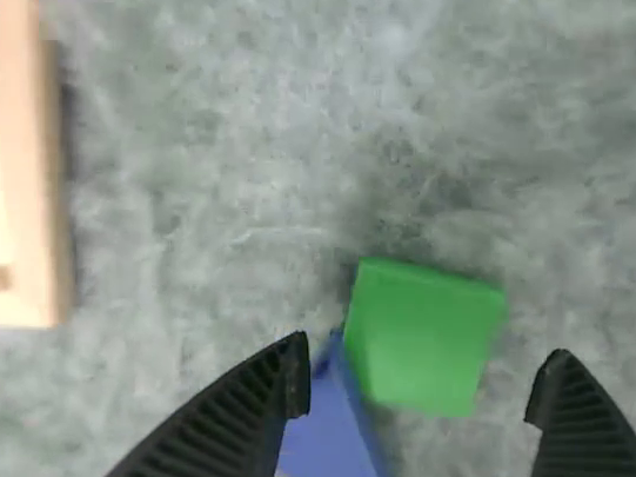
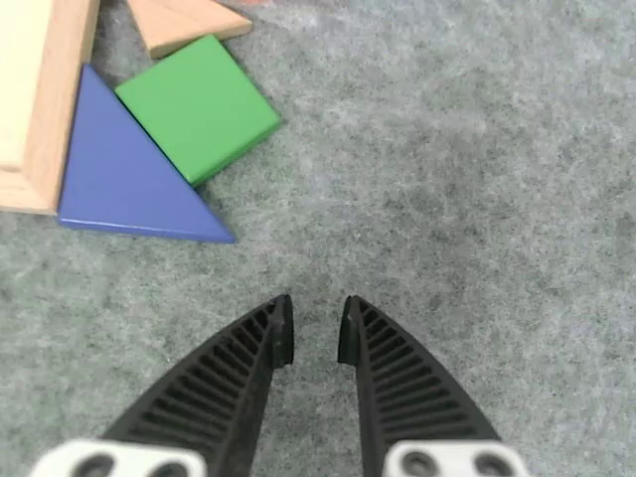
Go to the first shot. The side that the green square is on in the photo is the right.
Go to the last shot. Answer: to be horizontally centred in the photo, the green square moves right.
